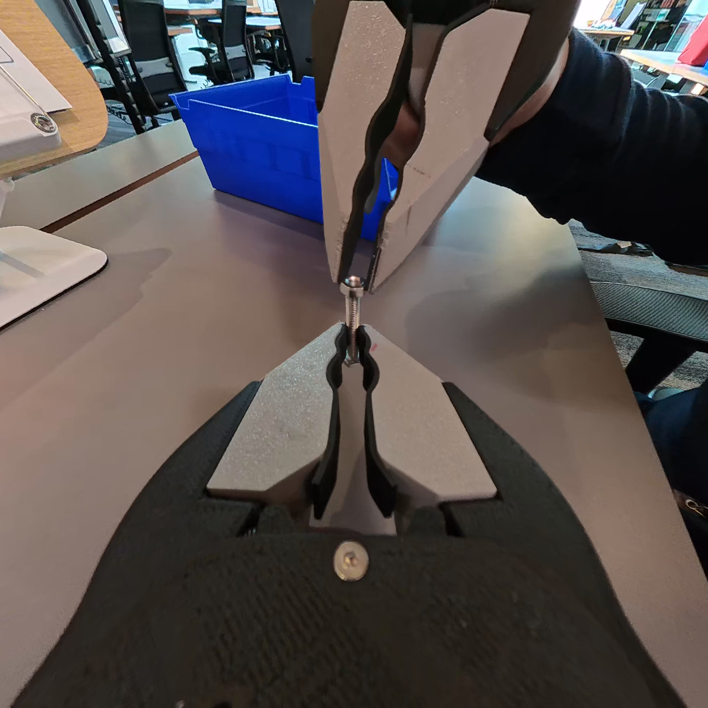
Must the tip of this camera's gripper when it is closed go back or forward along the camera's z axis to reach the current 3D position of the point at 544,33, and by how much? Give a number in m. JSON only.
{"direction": "back", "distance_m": 0.056}

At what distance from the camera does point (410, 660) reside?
4.0cm

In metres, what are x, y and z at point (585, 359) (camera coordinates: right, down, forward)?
(0.183, 0.005, 0.235)

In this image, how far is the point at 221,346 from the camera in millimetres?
234

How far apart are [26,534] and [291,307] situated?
0.207m

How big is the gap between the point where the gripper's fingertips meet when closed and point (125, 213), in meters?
0.394

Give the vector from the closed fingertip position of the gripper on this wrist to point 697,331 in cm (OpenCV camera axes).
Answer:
(40.7, -1.2, 19.9)

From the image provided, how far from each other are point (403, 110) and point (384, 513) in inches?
8.07

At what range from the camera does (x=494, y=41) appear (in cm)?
9.9

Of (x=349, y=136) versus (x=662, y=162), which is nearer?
(x=349, y=136)

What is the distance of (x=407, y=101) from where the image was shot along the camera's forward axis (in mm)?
146

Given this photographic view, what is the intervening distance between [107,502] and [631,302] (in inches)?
21.84

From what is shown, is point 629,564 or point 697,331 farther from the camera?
point 697,331

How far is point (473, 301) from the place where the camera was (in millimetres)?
278

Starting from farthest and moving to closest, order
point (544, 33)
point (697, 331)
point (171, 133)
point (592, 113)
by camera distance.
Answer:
point (171, 133) > point (697, 331) > point (592, 113) > point (544, 33)

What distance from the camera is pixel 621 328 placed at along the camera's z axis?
14.44 inches

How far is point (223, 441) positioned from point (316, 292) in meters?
0.221

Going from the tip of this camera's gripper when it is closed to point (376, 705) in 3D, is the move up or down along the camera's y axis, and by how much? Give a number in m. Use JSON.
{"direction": "down", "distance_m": 0.058}

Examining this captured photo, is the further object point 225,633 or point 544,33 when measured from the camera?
point 544,33

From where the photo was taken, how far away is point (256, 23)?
3336 millimetres

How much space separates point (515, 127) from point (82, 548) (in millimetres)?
328

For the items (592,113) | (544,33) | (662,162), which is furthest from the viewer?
(662,162)

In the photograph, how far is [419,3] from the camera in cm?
11.2

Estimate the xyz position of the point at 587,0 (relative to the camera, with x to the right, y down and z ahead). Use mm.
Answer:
(3292, -4983, 4192)

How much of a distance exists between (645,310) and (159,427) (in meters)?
0.531

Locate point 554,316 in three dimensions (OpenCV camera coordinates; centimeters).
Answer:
(18.0, -3.3, 26.7)

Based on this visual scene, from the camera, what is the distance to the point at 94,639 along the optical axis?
0.045 m
